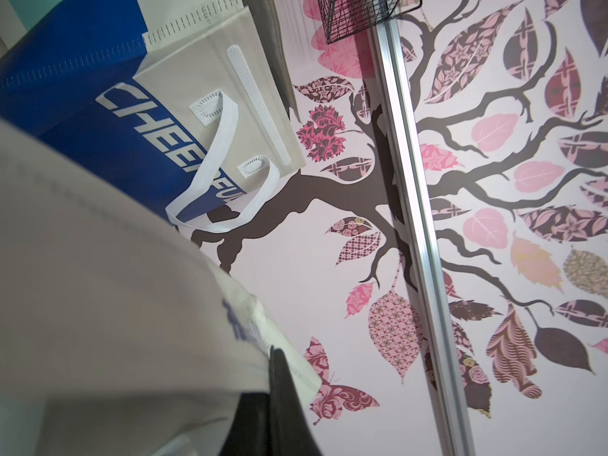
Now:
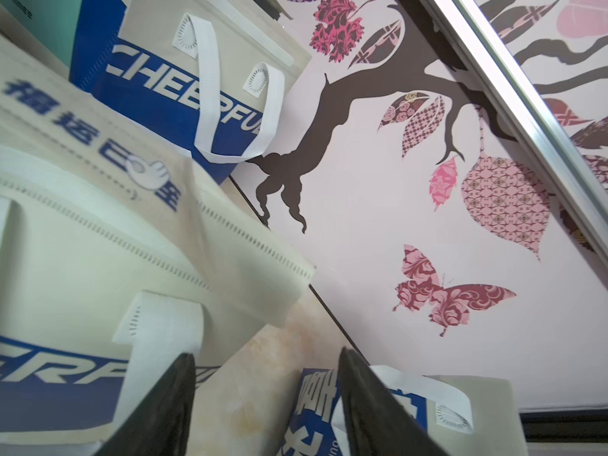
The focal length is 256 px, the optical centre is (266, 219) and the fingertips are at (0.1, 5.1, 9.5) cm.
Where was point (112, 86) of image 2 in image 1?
[94, 115]
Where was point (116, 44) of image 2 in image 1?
[125, 83]
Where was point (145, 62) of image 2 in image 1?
[149, 109]
